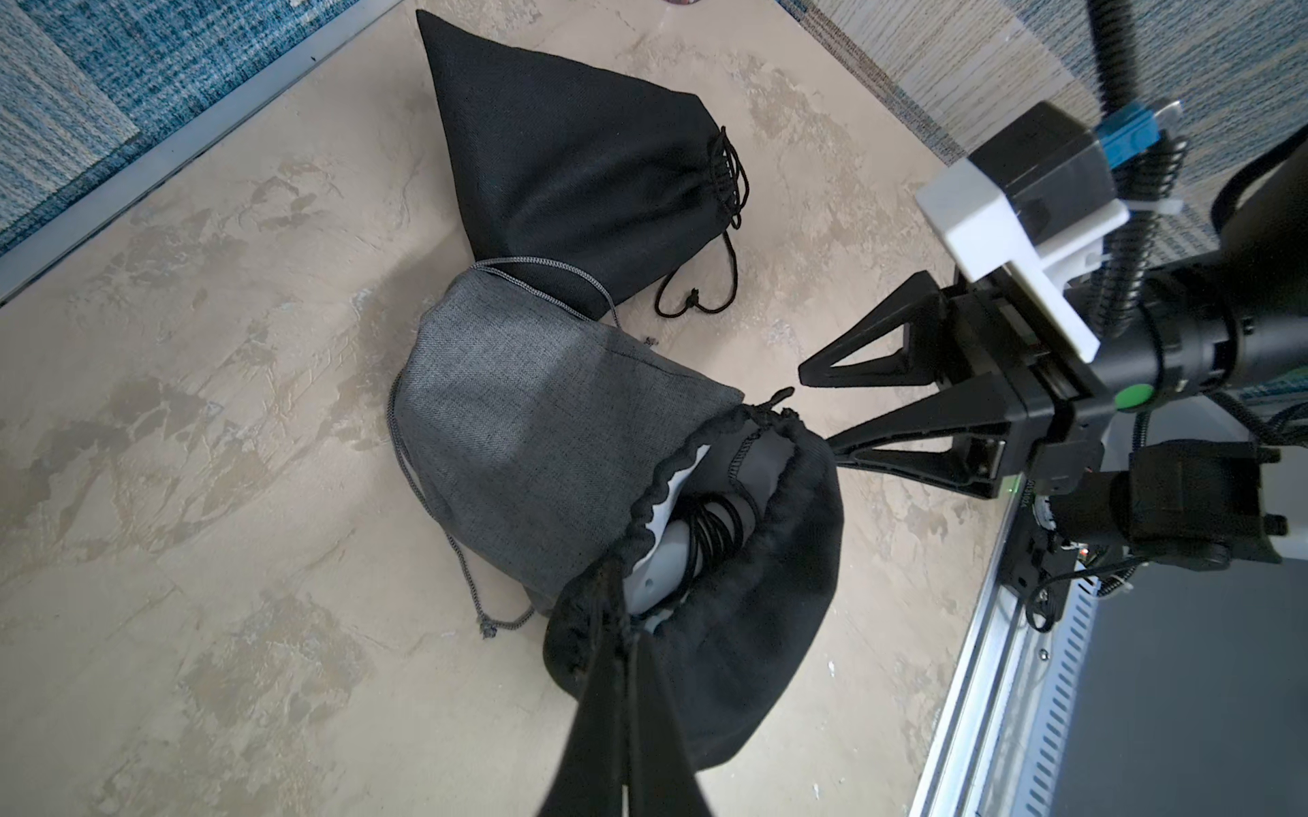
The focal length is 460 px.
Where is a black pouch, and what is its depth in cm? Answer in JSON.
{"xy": [593, 160], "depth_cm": 30.0}
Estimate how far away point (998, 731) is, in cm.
39.5
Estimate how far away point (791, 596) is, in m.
0.192
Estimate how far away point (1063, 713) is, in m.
0.415
